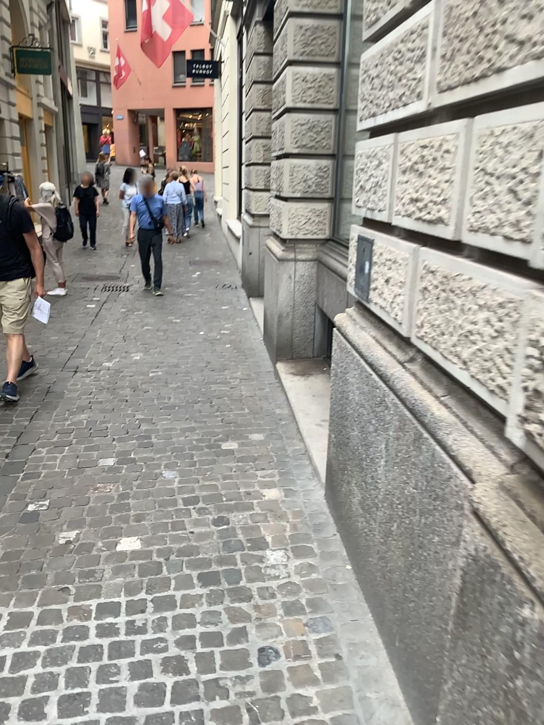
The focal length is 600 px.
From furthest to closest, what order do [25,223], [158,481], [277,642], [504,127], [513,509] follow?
[25,223] > [158,481] > [277,642] > [504,127] > [513,509]

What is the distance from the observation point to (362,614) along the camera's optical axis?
2.07m

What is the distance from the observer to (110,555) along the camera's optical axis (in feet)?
7.93

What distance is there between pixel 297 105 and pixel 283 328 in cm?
173

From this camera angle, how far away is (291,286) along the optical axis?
15.8 ft

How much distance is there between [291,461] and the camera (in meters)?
3.24

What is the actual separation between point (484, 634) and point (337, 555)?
1.33 m

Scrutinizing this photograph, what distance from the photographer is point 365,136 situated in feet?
7.38

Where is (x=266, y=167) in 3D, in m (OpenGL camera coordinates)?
(-0.04, 1.53, -4.93)

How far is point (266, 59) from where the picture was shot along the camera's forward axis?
4.79 meters

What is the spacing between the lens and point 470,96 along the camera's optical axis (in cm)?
135

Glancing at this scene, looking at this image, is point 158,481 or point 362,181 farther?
point 158,481

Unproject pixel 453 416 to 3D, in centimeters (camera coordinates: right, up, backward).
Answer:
(45, -15, -147)

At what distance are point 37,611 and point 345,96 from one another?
12.6ft

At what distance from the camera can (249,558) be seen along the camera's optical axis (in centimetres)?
240

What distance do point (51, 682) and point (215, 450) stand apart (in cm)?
167

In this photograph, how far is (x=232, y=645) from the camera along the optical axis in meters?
1.94

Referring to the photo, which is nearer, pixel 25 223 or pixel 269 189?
pixel 25 223

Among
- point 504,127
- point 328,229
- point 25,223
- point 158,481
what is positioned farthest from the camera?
point 328,229

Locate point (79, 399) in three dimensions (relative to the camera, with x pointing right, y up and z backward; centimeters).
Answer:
(-131, -31, -413)

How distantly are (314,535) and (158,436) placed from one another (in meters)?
1.34

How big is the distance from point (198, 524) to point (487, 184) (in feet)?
6.33

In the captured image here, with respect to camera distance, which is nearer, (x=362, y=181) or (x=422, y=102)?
(x=422, y=102)
